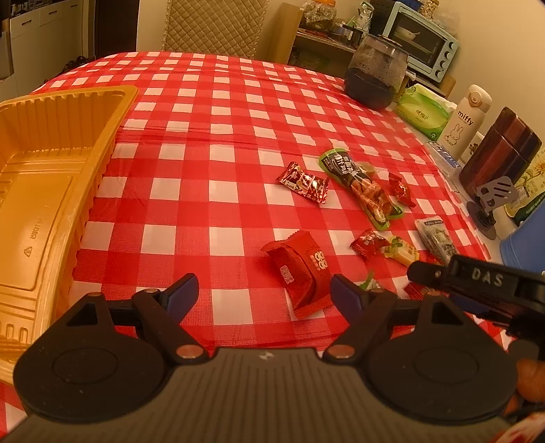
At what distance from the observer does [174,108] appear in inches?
12.40

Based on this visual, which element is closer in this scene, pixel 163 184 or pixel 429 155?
pixel 163 184

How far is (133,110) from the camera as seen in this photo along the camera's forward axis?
0.291m

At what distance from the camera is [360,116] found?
1.495ft

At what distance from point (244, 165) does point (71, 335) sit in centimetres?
23.7

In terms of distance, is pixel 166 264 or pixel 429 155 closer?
pixel 166 264

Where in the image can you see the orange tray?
[41,189]

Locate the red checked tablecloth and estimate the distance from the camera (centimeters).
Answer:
[237,141], 29.3 centimeters

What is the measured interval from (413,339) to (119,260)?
0.625 ft

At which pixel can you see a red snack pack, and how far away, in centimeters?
[300, 272], 18.2 centimeters

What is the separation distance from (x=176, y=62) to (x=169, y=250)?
45.1 centimetres

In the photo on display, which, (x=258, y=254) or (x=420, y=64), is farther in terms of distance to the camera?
(x=420, y=64)

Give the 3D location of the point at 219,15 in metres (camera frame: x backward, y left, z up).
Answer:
(-0.820, 0.221, 0.871)

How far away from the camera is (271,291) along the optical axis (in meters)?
0.189

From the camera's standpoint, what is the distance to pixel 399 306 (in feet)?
0.284

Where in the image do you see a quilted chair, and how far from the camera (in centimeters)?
(213, 26), 85.2 centimeters

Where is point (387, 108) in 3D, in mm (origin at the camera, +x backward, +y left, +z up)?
(-546, -286, 276)

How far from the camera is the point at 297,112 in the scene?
1.283 feet

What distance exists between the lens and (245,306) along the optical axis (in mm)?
176

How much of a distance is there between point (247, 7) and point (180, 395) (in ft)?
4.011

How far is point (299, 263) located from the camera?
0.183 meters
